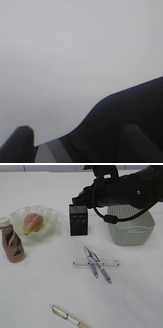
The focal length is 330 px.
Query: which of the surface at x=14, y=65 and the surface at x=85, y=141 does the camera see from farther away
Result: The surface at x=85, y=141 is further away.
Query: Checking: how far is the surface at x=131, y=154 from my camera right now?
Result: Close to 102 mm.
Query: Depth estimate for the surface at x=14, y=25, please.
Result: Depth: 311 mm.
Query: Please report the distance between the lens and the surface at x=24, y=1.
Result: About 310 mm from the camera.
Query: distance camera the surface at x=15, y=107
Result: Depth: 320 mm.
